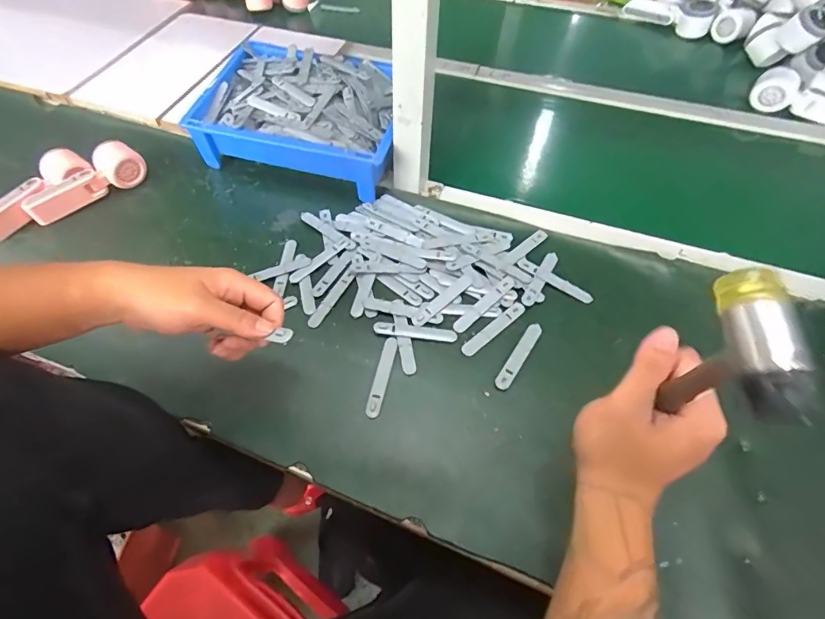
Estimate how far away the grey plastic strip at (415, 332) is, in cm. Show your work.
Edges: (373, 326), (457, 335)
Actual span ≈ 9.8 cm
Span in the image = √((457 - 373)² + (335 - 326)²) = 84 px
Focal length ≈ 450 px
Distance from the camera = focal length × actual span / span in the image = 450 × 9.8 / 84 = 52.5 cm
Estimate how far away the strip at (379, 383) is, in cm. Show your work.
Edges: (393, 337), (370, 418)
Actual span ≈ 9.3 cm
Span in the image = √((393 - 370)² + (418 - 337)²) = 84 px
Distance from the camera = focal length × actual span / span in the image = 450 × 9.3 / 84 = 49.8 cm
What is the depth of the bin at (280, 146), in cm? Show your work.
Edges: (211, 83), (375, 198)
Actual span ≈ 30.9 cm
Span in the image = √((375 - 211)² + (198 - 83)²) = 200 px
Distance from the camera = focal length × actual span / span in the image = 450 × 30.9 / 200 = 69.5 cm
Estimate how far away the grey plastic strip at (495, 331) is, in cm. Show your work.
Edges: (463, 354), (522, 305)
Actual span ≈ 9.0 cm
Span in the image = √((522 - 463)² + (354 - 305)²) = 77 px
Distance from the camera = focal length × actual span / span in the image = 450 × 9.0 / 77 = 52.6 cm
